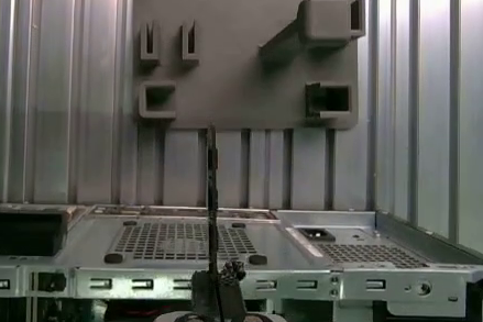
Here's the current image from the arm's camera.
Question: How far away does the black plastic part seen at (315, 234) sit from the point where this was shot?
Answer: roughly 14.2 inches

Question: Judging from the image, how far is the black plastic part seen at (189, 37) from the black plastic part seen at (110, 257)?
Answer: roughly 8.4 inches

